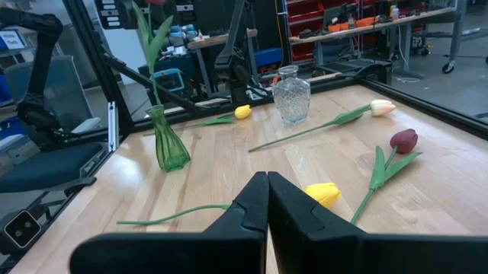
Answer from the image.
### From the camera's angle, does the dark maroon tulip @ 404,139 head right if it's pushed at the yellow tulip @ 324,192?
[a] no
[b] yes
a

### If the photo is revealed on screen with an upward wipe, which of the dark maroon tulip @ 404,139 or the yellow tulip @ 324,192 shows up first?
[a] the dark maroon tulip
[b] the yellow tulip
b

### Suppose the green vase @ 171,152 gets carried past the yellow tulip @ 324,192 to its far side. Would it go right or left across the image?
[a] left
[b] right
b

### In standard image coordinates, where y grows downward, which of the dark maroon tulip @ 404,139 or the yellow tulip @ 324,192 has the smaller y value?
[a] the yellow tulip
[b] the dark maroon tulip
b

### In the camera view, which side of the dark maroon tulip @ 404,139, left or right, faces toward the gripper?
[a] right
[b] left
b

### A laser rangefinder at the camera fires one pulse that strikes both the yellow tulip @ 324,192 and the green vase @ 171,152. Does the reflection off the yellow tulip @ 324,192 come back earlier?
[a] yes
[b] no
a

